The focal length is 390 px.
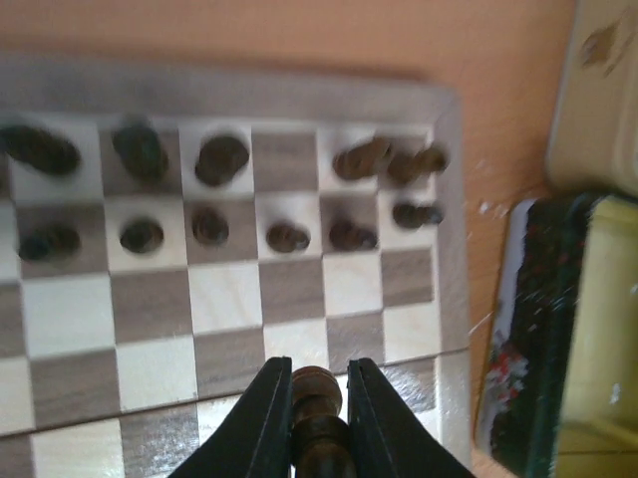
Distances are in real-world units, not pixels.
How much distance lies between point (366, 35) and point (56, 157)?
168mm

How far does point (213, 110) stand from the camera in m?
0.168

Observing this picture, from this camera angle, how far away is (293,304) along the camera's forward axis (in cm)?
18.2

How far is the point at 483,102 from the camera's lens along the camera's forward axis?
9.64 inches

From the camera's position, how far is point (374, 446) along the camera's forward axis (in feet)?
0.207

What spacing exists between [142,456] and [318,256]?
0.114 meters

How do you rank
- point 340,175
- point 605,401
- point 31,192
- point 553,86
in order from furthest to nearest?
point 605,401, point 553,86, point 340,175, point 31,192

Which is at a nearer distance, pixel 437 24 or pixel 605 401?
pixel 437 24

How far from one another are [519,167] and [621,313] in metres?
0.143

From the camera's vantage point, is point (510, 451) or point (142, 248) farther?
point (510, 451)

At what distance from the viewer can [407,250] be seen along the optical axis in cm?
20.1

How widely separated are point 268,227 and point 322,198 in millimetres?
29

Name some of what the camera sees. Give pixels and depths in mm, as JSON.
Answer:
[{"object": "board", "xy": [299, 288], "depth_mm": 183}]

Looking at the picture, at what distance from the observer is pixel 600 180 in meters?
0.228

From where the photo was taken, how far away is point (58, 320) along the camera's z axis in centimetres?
15.1

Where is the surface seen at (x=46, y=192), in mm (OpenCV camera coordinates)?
(-104, -18, 149)

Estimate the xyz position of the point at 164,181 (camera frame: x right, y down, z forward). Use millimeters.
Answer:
(-63, -24, 163)

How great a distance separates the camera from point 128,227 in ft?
0.514
